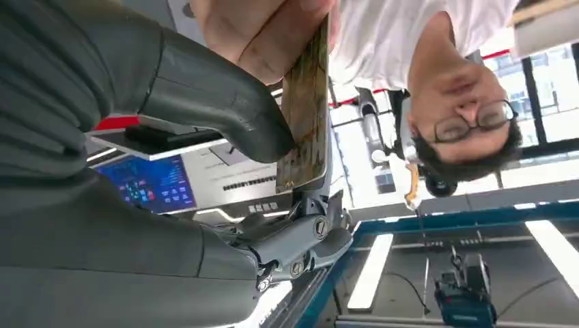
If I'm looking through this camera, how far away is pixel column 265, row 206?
5.95 m
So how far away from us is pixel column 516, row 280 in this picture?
2.92 m
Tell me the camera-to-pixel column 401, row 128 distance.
1.68 m
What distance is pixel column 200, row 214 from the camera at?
6.71 m
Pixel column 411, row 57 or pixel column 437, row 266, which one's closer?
pixel column 411, row 57
